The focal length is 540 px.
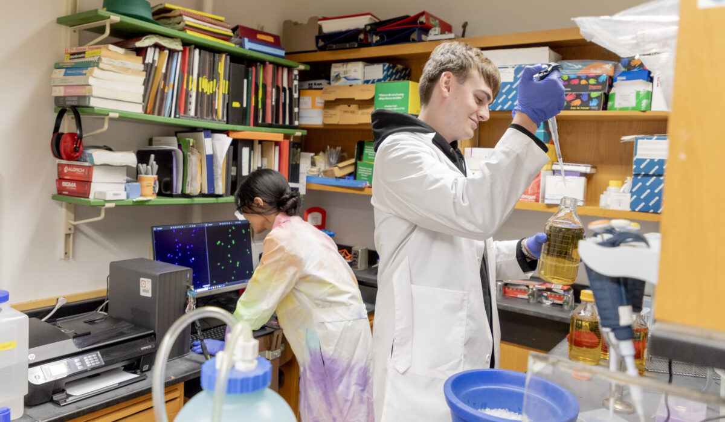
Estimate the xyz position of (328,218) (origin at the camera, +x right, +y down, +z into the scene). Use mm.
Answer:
(-237, 51, 3787)

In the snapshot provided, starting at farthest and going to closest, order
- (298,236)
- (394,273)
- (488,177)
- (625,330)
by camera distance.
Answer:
1. (298,236)
2. (394,273)
3. (488,177)
4. (625,330)

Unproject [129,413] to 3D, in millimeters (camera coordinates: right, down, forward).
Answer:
(-751, 653, 1729)

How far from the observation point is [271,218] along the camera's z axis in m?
2.19

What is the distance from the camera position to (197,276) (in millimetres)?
2572

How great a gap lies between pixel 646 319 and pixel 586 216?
4.85ft

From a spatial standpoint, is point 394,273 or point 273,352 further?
point 273,352

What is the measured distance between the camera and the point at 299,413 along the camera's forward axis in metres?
2.32

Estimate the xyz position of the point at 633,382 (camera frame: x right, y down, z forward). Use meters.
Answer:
(0.29, 0.19, 0.58)

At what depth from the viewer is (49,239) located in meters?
2.46

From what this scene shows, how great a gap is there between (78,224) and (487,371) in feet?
7.20

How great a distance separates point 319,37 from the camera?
334 cm

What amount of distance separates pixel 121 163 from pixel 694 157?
90.1 inches

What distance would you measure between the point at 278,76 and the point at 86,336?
6.09ft

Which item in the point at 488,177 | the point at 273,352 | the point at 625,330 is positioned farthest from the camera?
the point at 273,352

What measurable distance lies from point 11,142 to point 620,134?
285 centimetres

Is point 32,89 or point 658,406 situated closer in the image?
point 658,406

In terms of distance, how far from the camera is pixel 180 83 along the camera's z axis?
2.61 meters

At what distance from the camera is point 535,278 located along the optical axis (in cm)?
298

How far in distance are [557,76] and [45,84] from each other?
2.21 m

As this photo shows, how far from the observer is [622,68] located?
251 centimetres

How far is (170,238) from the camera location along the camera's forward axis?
248cm

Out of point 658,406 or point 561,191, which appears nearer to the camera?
point 658,406
